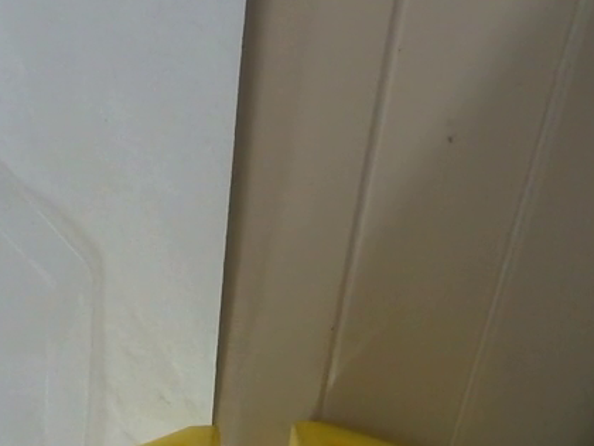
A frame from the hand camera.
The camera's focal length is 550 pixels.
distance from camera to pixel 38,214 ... 0.096 metres
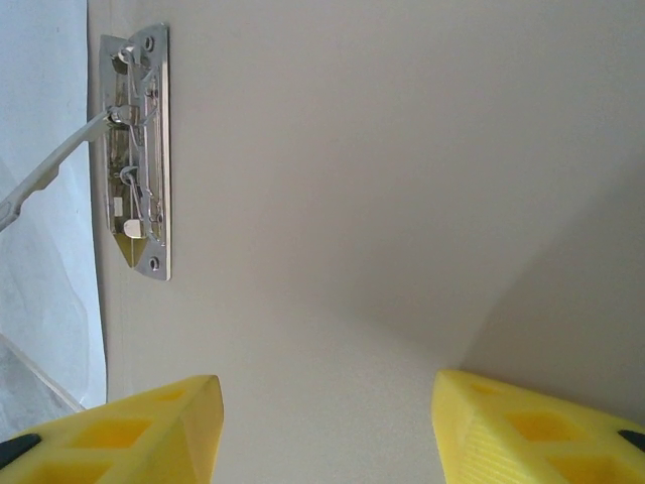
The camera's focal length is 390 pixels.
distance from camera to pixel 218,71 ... 0.133 metres
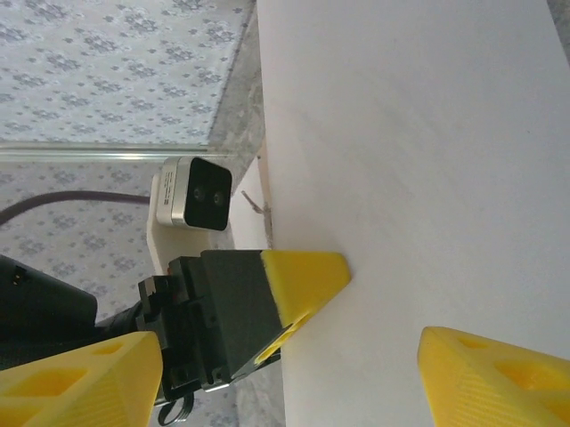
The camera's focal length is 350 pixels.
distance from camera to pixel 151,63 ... 0.649 metres
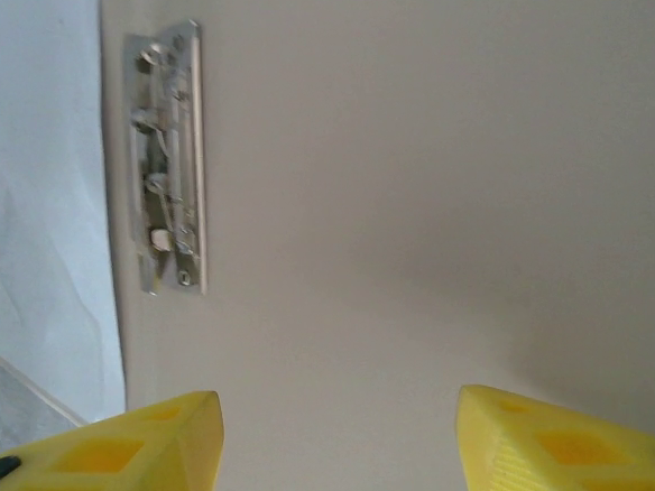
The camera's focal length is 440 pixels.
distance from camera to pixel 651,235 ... 0.082 metres
